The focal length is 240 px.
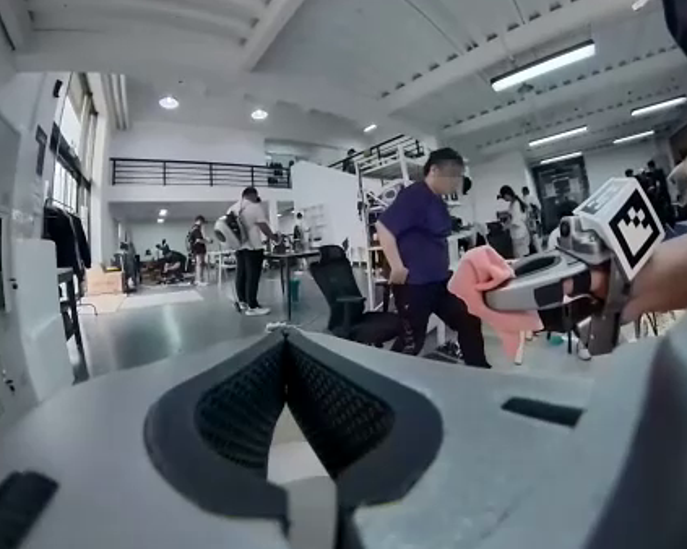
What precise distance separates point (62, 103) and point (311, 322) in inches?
177.76

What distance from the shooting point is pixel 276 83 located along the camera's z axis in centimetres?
173.6

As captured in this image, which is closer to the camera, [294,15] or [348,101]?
[294,15]

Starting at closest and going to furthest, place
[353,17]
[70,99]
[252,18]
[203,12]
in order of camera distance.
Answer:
[203,12] < [252,18] < [353,17] < [70,99]

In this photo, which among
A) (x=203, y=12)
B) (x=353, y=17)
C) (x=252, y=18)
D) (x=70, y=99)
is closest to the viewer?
(x=203, y=12)

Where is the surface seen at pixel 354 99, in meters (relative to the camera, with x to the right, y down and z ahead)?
(0.233, -2.014, 2.450)

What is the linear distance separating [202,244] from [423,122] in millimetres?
4847

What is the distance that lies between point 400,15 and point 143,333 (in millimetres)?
3849

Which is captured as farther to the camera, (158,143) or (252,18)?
(158,143)

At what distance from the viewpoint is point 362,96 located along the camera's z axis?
99.26 inches

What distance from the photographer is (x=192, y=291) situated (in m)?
4.135

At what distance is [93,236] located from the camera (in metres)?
3.488

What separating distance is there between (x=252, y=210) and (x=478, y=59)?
9.835 feet

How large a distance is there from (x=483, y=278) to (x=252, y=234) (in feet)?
9.221

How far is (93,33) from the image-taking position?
22.50 inches

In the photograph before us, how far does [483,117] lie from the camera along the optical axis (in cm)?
356.1

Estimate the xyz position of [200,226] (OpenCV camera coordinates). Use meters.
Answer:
(-2.999, -0.928, 4.517)

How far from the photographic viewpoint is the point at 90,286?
3.106 metres

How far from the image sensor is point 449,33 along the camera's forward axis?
1.562 meters

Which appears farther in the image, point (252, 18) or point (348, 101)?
point (348, 101)

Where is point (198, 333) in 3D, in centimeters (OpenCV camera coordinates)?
(-141.3, 66.9, 223.4)

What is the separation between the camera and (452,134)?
3988 millimetres

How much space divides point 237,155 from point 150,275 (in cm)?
392.6
